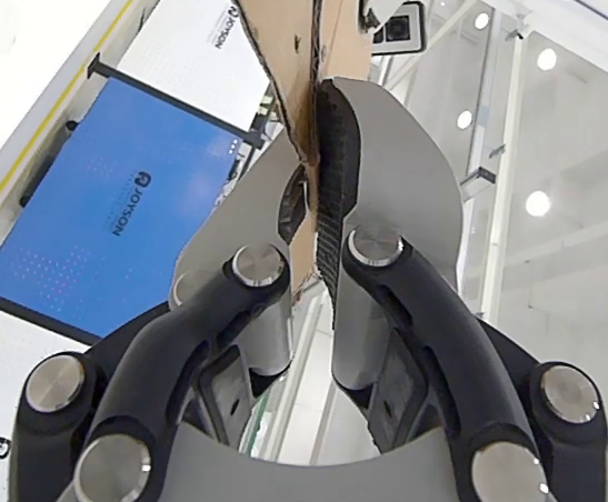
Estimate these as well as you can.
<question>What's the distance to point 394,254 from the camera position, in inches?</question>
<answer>roughly 3.3 inches</answer>
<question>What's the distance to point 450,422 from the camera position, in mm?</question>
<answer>roughly 71 millimeters</answer>
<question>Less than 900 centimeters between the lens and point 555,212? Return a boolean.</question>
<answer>true</answer>
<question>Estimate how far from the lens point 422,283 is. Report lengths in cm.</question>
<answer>roughly 8.1 centimeters</answer>
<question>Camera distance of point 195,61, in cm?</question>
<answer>roughly 285.4 centimeters</answer>
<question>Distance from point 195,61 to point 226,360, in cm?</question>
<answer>roughly 301.8 centimeters</answer>
